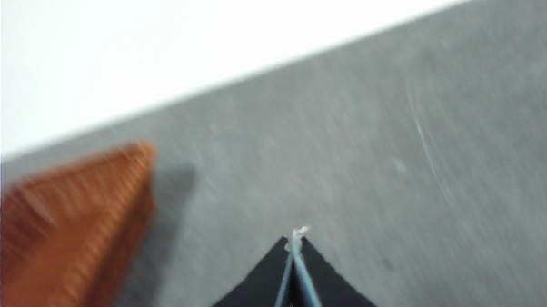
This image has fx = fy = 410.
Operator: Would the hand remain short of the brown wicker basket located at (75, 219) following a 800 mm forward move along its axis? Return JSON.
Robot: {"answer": false}
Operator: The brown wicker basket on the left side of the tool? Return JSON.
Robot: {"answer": true}
